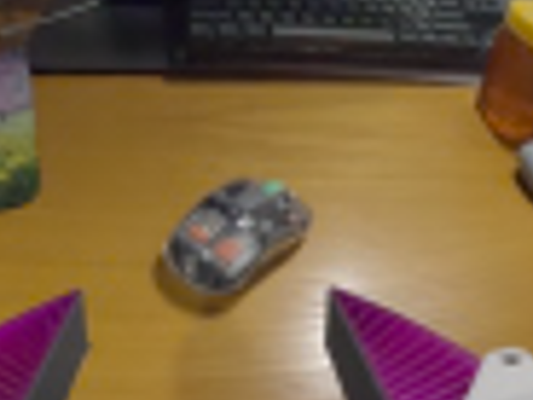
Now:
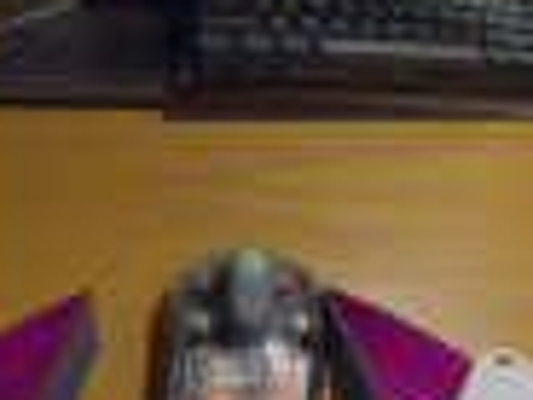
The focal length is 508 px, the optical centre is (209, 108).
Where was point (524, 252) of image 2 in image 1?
[414, 168]
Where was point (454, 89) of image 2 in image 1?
[374, 62]
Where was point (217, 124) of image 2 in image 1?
[202, 85]
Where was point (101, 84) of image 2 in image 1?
[122, 59]
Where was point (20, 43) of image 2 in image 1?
[60, 32]
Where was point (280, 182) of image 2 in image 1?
[243, 120]
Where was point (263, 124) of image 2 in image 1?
[234, 85]
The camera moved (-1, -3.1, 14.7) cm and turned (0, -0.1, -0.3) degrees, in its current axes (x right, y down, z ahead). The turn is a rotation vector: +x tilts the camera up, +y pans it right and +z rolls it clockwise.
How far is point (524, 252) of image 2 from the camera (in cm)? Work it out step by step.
Match in image 1: (414, 168)
Lens distortion: too large to triangulate
Depth by eye ≈ 23.3 cm
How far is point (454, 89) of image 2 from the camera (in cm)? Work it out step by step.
Match in image 1: (374, 62)
Lens distortion: too large to triangulate
Depth by eye ≈ 32.2 cm
